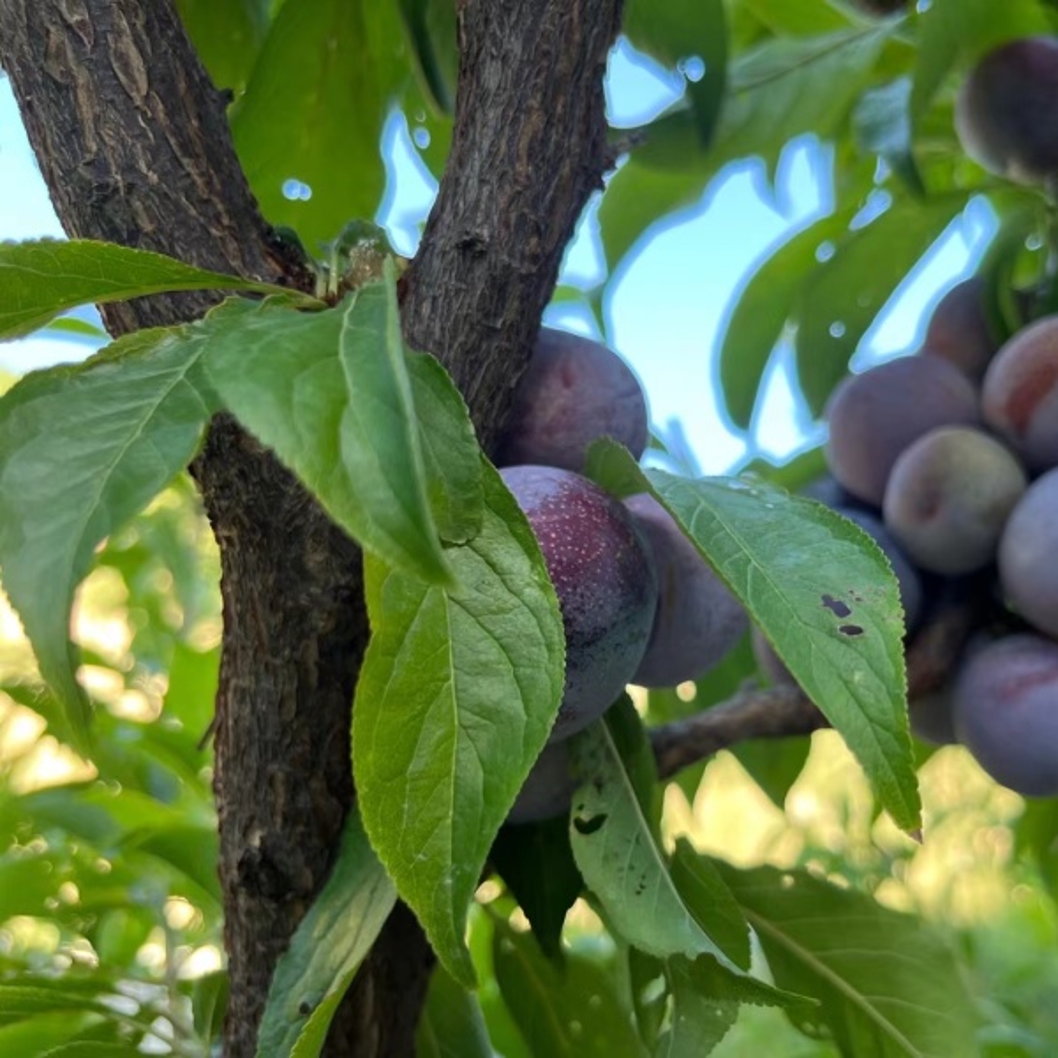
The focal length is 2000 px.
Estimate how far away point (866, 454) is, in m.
0.523
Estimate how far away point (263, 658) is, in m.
0.348
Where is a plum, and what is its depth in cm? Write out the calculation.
Location: (591, 586)
Edge pixels: (570, 473), (605, 709)
Size in pixels = √((605 − 570)² + (709 − 473)²) = 239 px
Physical size ≈ 4.3 cm
Depth = focal length × physical size / size in pixels = 2000 × 4.3 / 239 = 36.0 cm
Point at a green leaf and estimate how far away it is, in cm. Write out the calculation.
Location: (455, 713)
Edge pixels: (441, 960), (487, 462)
Size in pixels = √((487 − 441)² + (960 − 462)²) = 500 px
Physical size ≈ 7.7 cm
Depth = focal length × physical size / size in pixels = 2000 × 7.7 / 500 = 30.8 cm
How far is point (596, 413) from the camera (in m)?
0.395
